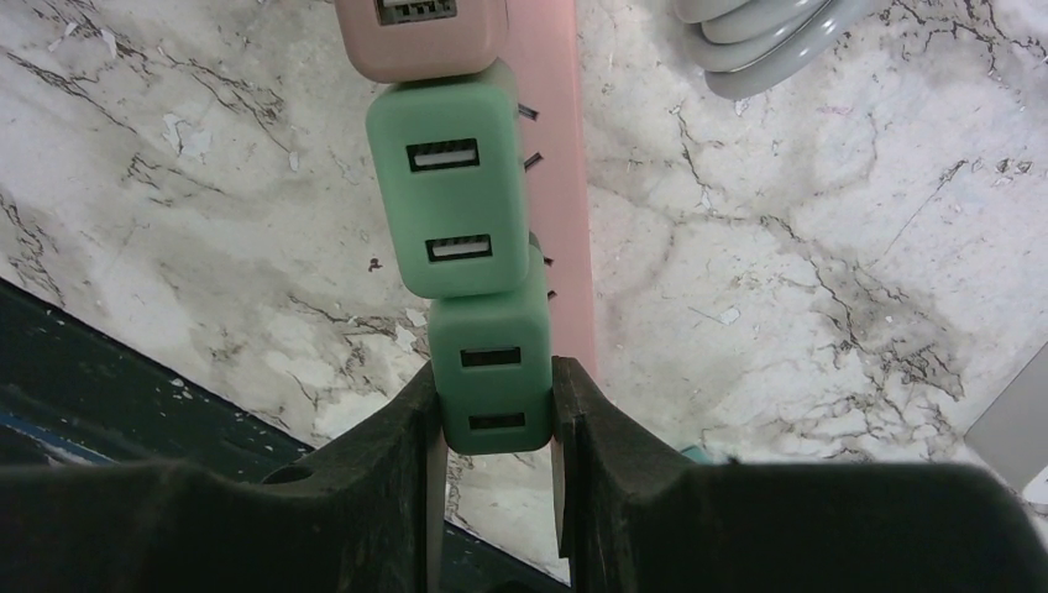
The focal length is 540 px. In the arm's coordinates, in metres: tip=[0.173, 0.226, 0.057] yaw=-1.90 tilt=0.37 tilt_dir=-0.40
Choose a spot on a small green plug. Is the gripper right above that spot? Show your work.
Small green plug: at (491, 336)
Spot straight below the gripper: (503, 366)
Gap right in the picture ≈ -0.002 m
Gap up in the picture ≈ 0.027 m
Picture right, in the arm's axes = (cos(yaw), sin(yaw)) = (cos(-1.90), sin(-1.90)) = (-0.323, -0.946)
Picture up, in the arm's axes = (-sin(yaw), cos(yaw)) = (0.946, -0.323)
Move = gap right × picture right + gap up × picture up = -0.002 × (-0.323, -0.946) + 0.027 × (0.946, -0.323) = (0.026, -0.007) m
Target = tip + move = (0.173, 0.226) + (0.026, -0.007) = (0.199, 0.219) m
Length of the move = √(0.026² + (-0.007)²) = 0.027 m
Lined up (within 0.02 m)? 0.027 ≥ 0.02, so no
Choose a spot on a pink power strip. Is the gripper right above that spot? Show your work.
Pink power strip: at (571, 148)
Spot straight below the gripper: (503, 366)
Gap right in the picture ≈ 0.019 m
Gap up in the picture ≈ 0.055 m
Picture right, in the arm's axes = (cos(yaw), sin(yaw)) = (cos(-1.90), sin(-1.90)) = (-0.323, -0.946)
Picture up, in the arm's axes = (-sin(yaw), cos(yaw)) = (0.946, -0.323)
Move = gap right × picture right + gap up × picture up = 0.019 × (-0.323, -0.946) + 0.055 × (0.946, -0.323) = (0.046, -0.036) m
Target = tip + move = (0.173, 0.226) + (0.046, -0.036) = (0.219, 0.190) m
Length of the move = √(0.046² + (-0.036)²) = 0.058 m
Lined up (within 0.02 m)? 0.058 ≥ 0.02, so no
